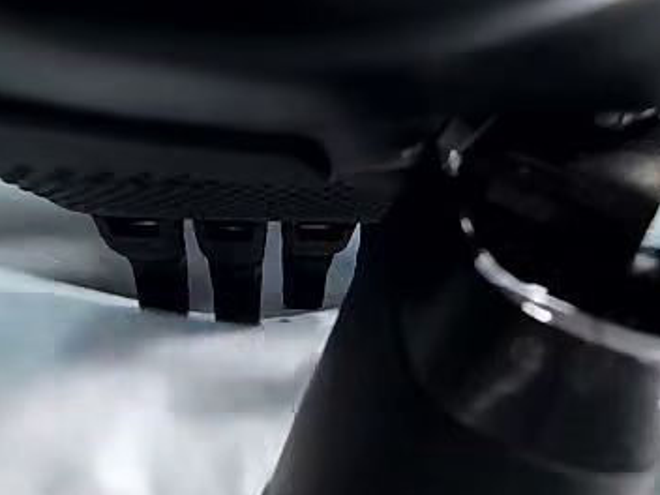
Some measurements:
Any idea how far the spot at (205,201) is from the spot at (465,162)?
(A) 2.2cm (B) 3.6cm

B

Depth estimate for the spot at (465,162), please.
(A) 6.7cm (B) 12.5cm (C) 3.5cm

A

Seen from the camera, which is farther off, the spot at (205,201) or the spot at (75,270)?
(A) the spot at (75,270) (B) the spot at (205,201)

A

